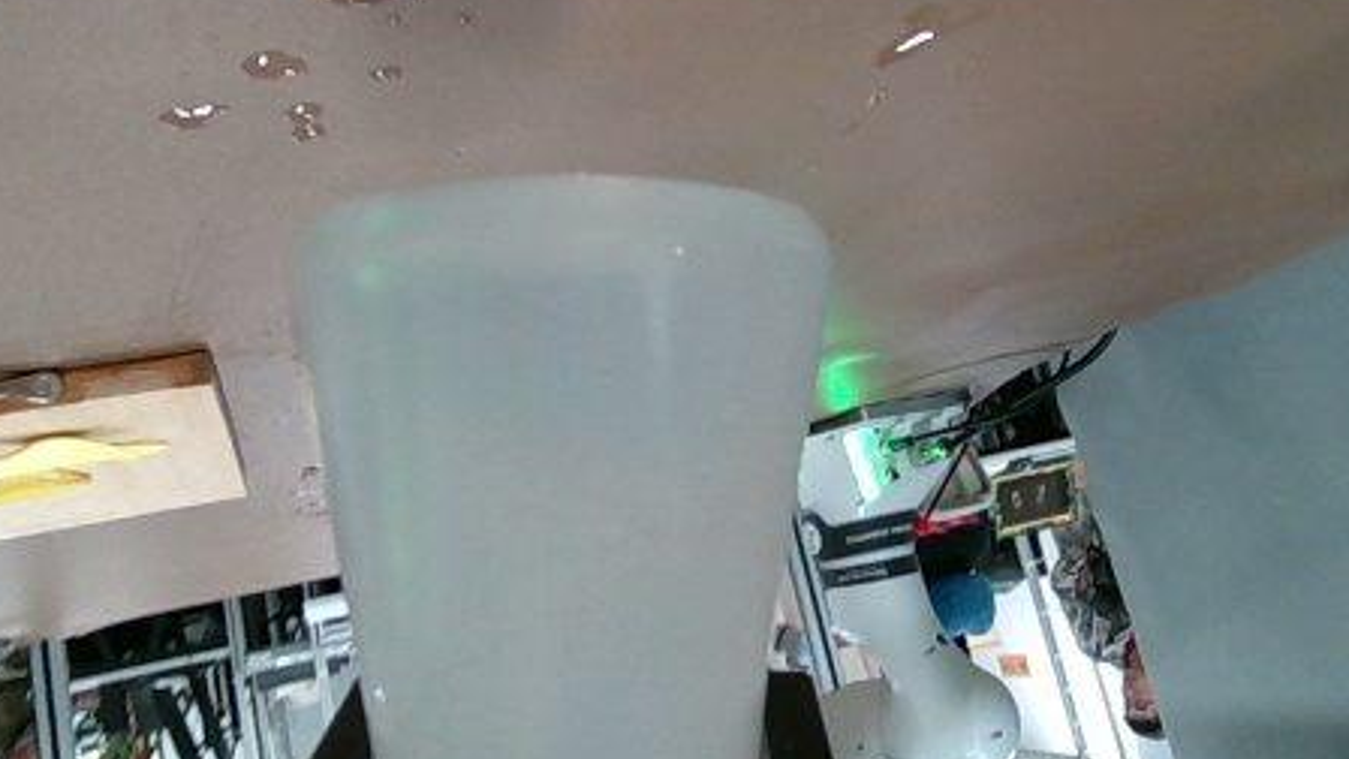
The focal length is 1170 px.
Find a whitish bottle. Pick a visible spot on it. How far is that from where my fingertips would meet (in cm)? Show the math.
Where the fingertips would meet: at (583, 721), depth ~ 16.4 cm
Whitish bottle: at (561, 474), depth ~ 12.7 cm
Forward = object depth - fingertip depth = 12.7 - 16.4 = -3.7 cm
Right of the fingertips ~ 0.0 cm
Down from the fingertips ~ -4.1 cm
Straight-line distance = sqrt(forward**2 + right**2 + down**2) = sqrt((-3.7)**2 + 0.0**2 + (-4.1)**2) = 5.5 cm
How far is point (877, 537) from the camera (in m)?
1.298
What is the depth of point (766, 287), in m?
0.131
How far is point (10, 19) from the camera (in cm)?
26.0
